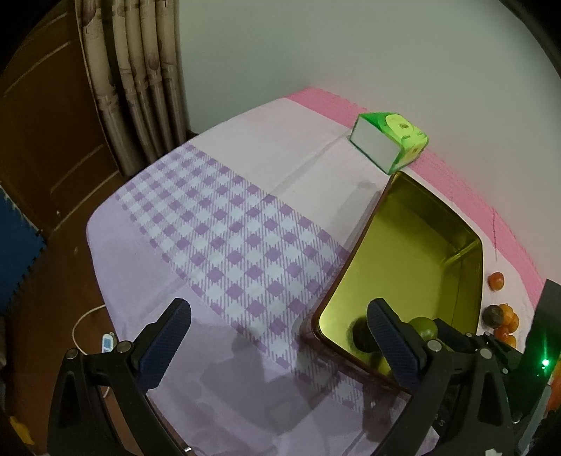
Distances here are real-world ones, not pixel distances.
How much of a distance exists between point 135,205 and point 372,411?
0.352 m

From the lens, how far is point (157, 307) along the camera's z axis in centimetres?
17.5

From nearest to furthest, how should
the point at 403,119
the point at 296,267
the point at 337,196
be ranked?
the point at 296,267 → the point at 337,196 → the point at 403,119

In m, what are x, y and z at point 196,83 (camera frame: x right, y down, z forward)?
(-0.359, -0.672, 0.711)

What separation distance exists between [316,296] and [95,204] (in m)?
1.181

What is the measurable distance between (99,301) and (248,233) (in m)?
0.822

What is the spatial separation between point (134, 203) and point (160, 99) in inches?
32.59

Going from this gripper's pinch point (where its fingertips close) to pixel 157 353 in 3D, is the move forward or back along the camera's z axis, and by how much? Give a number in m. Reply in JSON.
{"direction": "back", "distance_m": 0.062}

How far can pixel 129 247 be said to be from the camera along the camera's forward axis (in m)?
0.200

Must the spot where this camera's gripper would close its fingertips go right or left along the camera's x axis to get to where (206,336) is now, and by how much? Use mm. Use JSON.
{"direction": "left", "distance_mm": 64}

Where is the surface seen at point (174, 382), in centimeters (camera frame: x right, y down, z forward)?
(-9.3, 12.7, 14.4)

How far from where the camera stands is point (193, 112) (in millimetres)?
867

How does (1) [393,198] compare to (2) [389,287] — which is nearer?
(2) [389,287]

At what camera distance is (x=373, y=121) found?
0.940ft

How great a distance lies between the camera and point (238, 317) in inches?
7.19

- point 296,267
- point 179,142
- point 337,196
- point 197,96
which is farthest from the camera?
point 179,142

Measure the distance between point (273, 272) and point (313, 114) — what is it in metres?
0.337

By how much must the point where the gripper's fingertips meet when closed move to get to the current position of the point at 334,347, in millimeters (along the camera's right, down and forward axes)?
(40, 43, 6)

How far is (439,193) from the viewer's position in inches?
12.60

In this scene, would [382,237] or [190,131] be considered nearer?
[382,237]

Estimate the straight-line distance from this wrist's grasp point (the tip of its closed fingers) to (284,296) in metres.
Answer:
0.069

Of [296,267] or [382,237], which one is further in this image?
[382,237]

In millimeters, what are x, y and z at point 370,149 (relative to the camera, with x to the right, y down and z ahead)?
(152, -147, 316)

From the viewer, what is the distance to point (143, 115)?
70.9cm

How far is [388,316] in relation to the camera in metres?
0.086

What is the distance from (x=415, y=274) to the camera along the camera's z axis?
0.225 meters

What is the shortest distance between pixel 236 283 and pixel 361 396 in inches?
6.54
